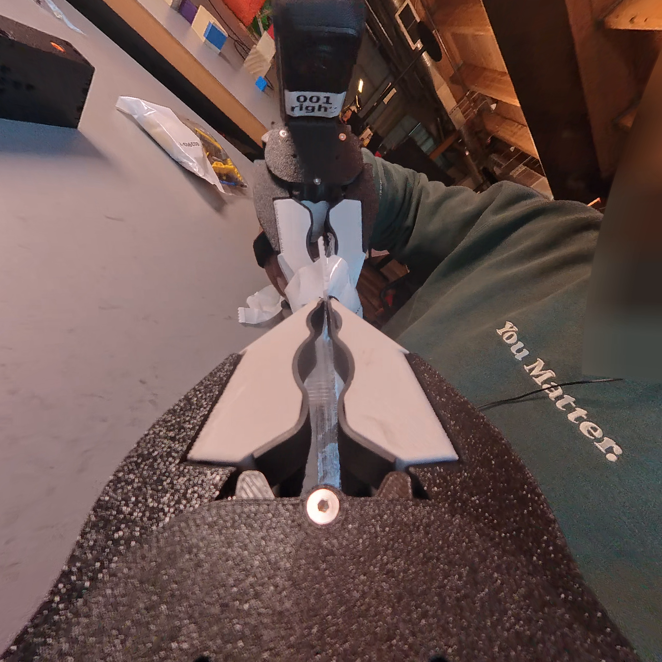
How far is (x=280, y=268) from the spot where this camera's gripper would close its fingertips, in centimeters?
7.1

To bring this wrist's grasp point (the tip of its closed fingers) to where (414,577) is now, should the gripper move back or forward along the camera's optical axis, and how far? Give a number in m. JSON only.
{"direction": "back", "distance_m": 0.109}

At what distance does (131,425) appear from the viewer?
15.7cm

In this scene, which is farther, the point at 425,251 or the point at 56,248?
the point at 425,251

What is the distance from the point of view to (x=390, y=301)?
206.3 cm

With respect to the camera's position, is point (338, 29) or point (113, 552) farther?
point (338, 29)

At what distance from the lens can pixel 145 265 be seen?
224mm

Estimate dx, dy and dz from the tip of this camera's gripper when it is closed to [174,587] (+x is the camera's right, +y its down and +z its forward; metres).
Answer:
(-0.024, 0.054, -0.110)

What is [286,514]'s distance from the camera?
51 millimetres

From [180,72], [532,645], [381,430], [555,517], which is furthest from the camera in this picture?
[180,72]

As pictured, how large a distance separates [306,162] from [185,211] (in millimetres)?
171

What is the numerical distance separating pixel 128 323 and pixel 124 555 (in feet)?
0.581

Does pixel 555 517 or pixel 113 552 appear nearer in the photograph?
pixel 113 552

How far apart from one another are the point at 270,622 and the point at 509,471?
54 mm

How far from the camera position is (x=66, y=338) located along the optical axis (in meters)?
0.158

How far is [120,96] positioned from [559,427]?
1.880 ft

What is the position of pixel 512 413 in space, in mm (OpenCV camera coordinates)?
(158, 72, 242)

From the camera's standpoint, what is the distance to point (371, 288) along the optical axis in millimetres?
2963

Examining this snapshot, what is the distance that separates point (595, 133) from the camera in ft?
11.267

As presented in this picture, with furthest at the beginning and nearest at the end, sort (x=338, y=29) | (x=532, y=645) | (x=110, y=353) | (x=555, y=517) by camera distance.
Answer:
(x=555, y=517) > (x=110, y=353) > (x=338, y=29) > (x=532, y=645)

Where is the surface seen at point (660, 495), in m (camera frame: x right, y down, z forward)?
(0.215, 0.108, 0.181)

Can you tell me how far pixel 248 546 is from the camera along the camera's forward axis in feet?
0.154

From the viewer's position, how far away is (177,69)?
42.7 centimetres

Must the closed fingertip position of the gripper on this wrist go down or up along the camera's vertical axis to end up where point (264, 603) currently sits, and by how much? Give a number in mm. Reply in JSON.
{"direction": "down", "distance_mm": 55}

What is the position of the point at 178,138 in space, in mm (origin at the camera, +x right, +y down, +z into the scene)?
(-178, -225, 325)

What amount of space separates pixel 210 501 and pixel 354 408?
0.129ft

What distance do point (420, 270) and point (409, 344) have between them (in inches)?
7.52
